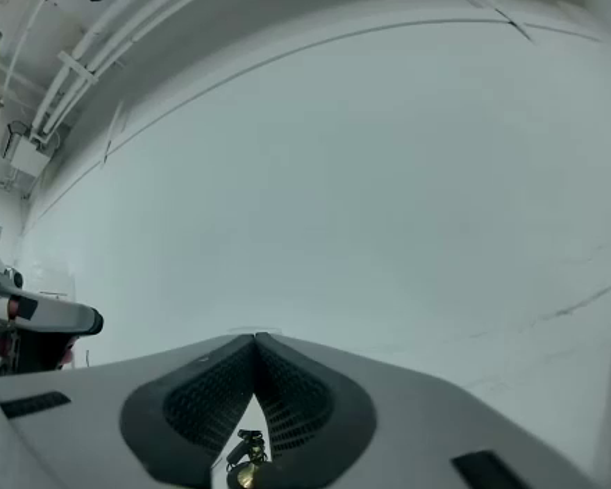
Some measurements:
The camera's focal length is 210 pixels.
Depth estimate for the spot at (157, 109), please. Answer in a sentence.
Answer: The spot at (157, 109) is at a depth of 988 mm.
In terms of distance to the camera, which is greater: the spot at (104, 196) or the spot at (229, 302)? Answer in a sentence.
Answer: Of the spot at (104, 196) and the spot at (229, 302), the more remote from the camera is the spot at (104, 196).
Find which of the spot at (410, 63) and the spot at (338, 339) lies farther from the camera. Answer in a sentence.
Answer: Between the spot at (410, 63) and the spot at (338, 339), the object deeper in the scene is the spot at (410, 63).
Say which is more distant from the camera: the spot at (377, 202) or the spot at (111, 352). Answer in a sentence.
Answer: When the spot at (377, 202) and the spot at (111, 352) are compared by camera distance, the farther is the spot at (111, 352).
